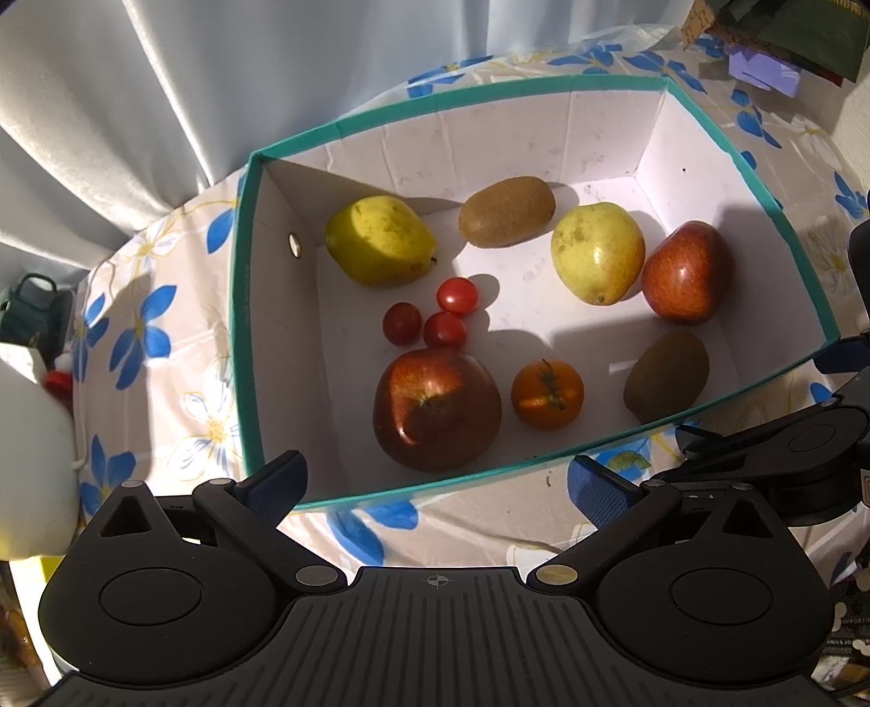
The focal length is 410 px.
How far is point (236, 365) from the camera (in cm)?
15.9
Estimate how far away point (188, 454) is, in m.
0.265
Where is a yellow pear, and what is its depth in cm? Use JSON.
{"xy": [379, 241], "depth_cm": 24.2}
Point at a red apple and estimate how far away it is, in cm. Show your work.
Position in the image: (436, 416)
Edge pixels: (373, 410), (501, 410)
Span in the image = 501 - 373 = 128 px
Real span ~ 6.6 cm
Depth = focal length * real span / span in the image = 410 * 6.6 / 128 = 21.1 cm
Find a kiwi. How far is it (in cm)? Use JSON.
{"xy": [509, 212], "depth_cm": 25.6}
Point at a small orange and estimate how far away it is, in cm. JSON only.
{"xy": [548, 389], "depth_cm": 21.1}
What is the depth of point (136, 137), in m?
0.257
